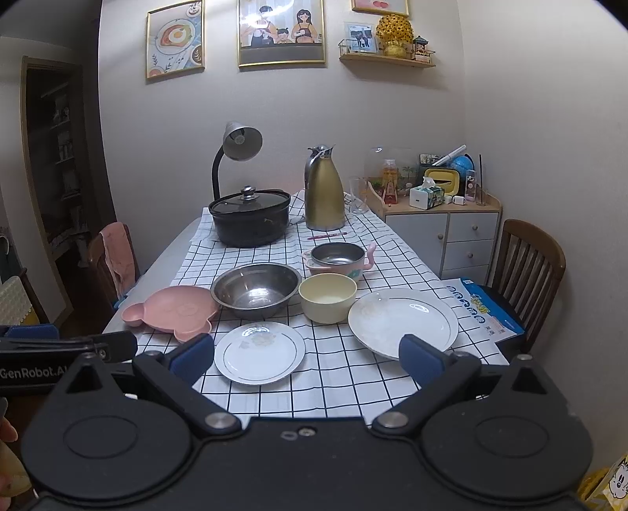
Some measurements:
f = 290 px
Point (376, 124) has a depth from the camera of 119.5 cm.
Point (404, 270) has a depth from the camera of 69.7 cm.
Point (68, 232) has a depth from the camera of 252.2 cm.
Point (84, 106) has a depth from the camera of 176.0 cm.
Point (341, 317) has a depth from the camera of 52.1 cm.
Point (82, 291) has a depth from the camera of 209.1 cm.
